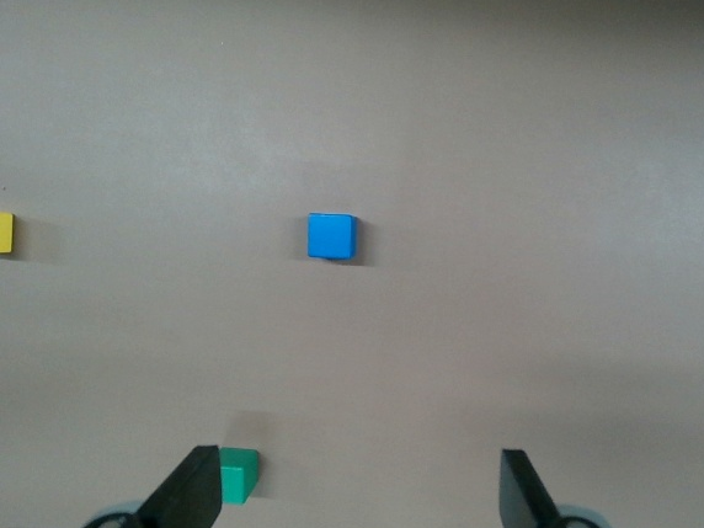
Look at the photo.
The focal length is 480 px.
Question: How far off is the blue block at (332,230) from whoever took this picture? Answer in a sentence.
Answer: I'd estimate 21.5 in.

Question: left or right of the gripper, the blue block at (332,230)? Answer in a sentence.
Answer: It's left for the blue block at (332,230).

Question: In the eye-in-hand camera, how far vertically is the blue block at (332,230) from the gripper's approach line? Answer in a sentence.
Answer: You need 3.1 in up.

